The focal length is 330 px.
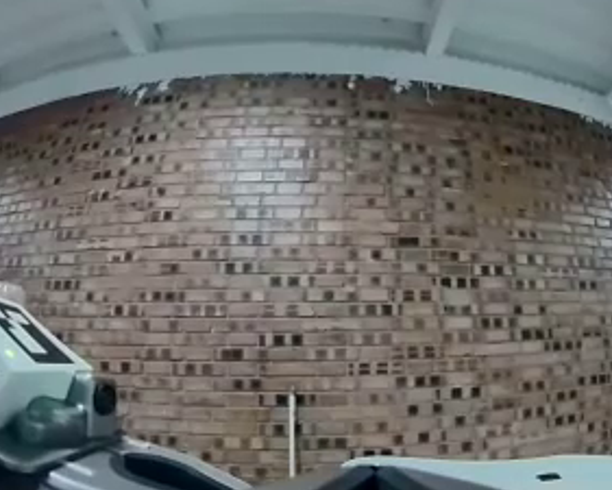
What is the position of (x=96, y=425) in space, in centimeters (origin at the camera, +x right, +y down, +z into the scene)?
(-11.6, 8.9, 15.1)

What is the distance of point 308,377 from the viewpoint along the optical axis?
1.223 meters

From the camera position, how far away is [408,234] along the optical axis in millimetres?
1376

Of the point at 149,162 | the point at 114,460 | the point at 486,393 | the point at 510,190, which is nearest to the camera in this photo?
the point at 114,460

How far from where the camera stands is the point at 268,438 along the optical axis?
115.9cm

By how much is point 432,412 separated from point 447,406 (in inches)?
2.81

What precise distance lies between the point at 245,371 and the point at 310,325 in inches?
12.50

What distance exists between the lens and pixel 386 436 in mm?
1126

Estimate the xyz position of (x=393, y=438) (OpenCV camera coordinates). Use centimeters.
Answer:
(32.4, 76.4, 112.0)

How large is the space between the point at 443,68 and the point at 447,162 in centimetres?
62.3

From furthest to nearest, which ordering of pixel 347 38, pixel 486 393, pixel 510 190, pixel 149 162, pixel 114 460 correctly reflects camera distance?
1. pixel 347 38
2. pixel 149 162
3. pixel 510 190
4. pixel 486 393
5. pixel 114 460

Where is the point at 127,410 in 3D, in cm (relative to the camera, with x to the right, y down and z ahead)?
(-77.3, 64.7, 122.8)

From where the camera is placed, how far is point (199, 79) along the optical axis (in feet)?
5.647

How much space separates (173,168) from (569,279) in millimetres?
1951

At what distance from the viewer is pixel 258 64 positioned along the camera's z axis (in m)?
1.720

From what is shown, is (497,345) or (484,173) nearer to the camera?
(497,345)

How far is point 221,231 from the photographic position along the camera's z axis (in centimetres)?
143.5

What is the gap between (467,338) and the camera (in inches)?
47.93

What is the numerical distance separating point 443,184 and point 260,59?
115.8cm

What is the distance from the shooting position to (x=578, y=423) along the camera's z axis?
1.041m

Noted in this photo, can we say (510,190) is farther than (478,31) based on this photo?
No

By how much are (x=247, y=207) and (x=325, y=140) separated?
475mm
